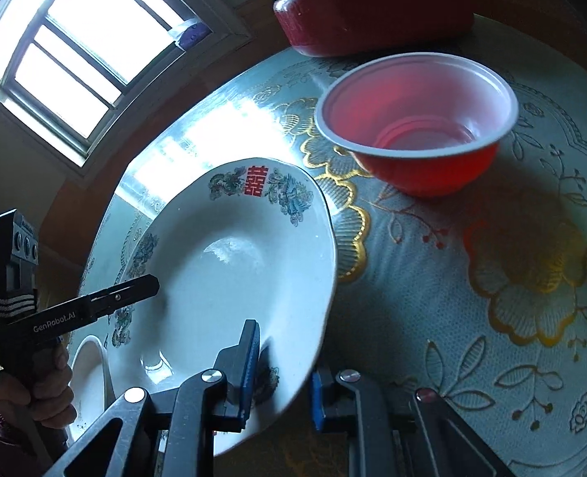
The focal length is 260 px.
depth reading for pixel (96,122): 112 centimeters
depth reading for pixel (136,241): 32 centimeters
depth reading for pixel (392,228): 14 centimeters
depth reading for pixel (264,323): 13 centimeters
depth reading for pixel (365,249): 15 centimeters
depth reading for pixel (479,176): 13 centimeters
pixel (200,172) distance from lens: 31 centimeters
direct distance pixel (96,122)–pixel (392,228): 178 centimeters
